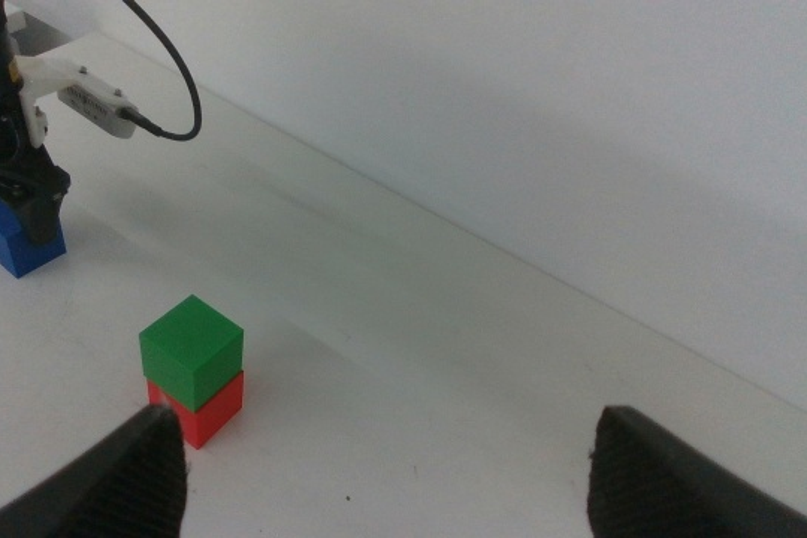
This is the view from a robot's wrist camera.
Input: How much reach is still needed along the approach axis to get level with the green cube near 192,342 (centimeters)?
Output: Looks like 31.5cm.
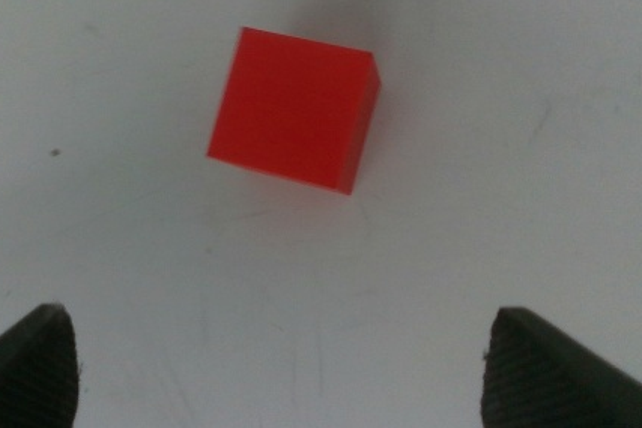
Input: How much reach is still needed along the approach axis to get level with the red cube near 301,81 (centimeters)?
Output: Looks like 12.4cm.
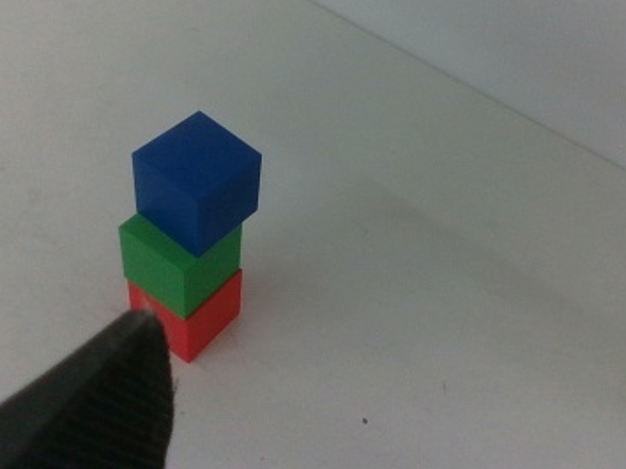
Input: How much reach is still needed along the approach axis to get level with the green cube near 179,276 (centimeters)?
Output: Looks like 30.0cm.
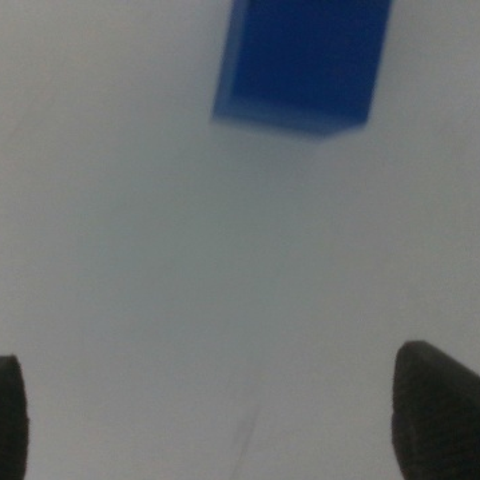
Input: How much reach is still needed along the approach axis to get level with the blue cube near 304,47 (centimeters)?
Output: Looks like 10.8cm.
